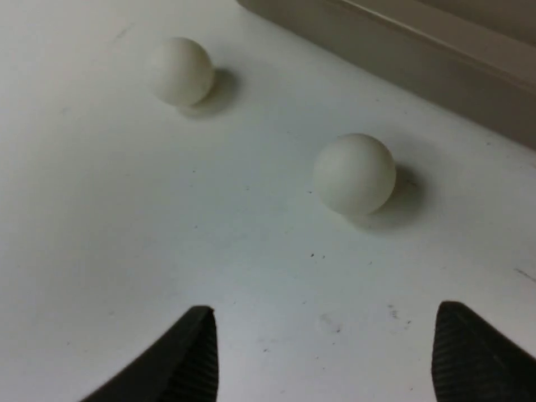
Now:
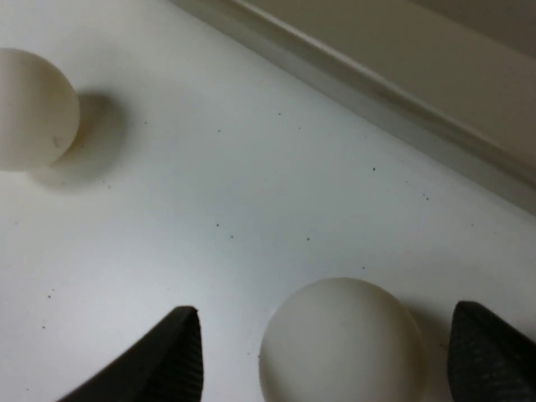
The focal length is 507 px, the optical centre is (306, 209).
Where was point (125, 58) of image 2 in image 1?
[235, 51]
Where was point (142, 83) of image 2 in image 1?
[246, 64]
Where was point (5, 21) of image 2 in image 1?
[162, 33]
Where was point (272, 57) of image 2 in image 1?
[323, 47]
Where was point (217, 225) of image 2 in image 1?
[289, 135]
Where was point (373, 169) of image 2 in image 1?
[379, 104]
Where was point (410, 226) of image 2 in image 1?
[398, 131]
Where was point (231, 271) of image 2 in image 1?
[297, 157]
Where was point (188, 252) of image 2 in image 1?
[273, 149]
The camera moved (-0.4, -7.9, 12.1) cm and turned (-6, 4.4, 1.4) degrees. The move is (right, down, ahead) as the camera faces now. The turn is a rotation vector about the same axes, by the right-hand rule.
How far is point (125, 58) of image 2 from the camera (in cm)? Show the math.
In image 1: (235, 51)
Lens distortion: small
Without the rotation = (235, 51) rotated by (6, -4.4, -1.4) degrees = (186, -10)
Parallax in y = -10 − 58 = -68 px
Pixels from centre = -10 − 209 = -219 px
Depth = (focal length × move down − pixels from centre × move ahead) / parallax = (507 × (-7.9) − (-219) × 12.1) / (-68) = (-4005.3 − (-2649.9)) / (-68) = -1355.4 / (-68) = 19.9 cm
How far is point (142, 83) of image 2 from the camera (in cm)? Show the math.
In image 1: (246, 64)
Lens distortion: small
Without the rotation = (246, 64) rotated by (6, -4.4, -1.4) degrees = (199, 4)
Parallax in y = 4 − 83 = -79 px
Pixels from centre = 4 − 209 = -205 px
Depth = (focal length × move down − pixels from centre × move ahead) / parallax = (507 × (-7.9) − (-205) × 12.1) / (-79) = (-4005.3 − (-2480.5)) / (-79) = -1524.8 / (-79) = 19.3 cm
